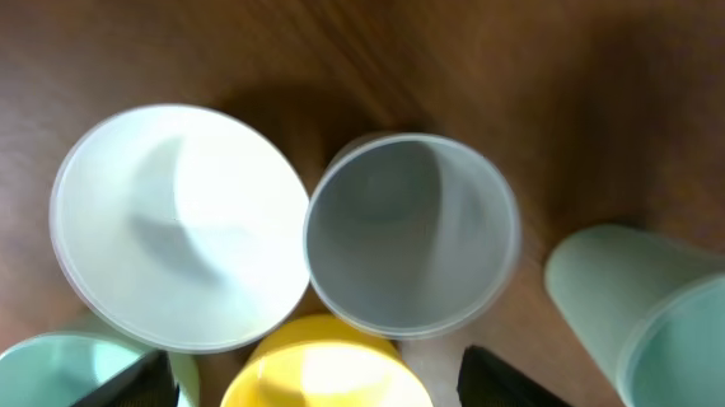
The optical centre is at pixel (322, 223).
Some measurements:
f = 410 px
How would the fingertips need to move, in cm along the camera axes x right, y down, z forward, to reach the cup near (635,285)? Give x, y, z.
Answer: (13.2, -0.8, 7.6)
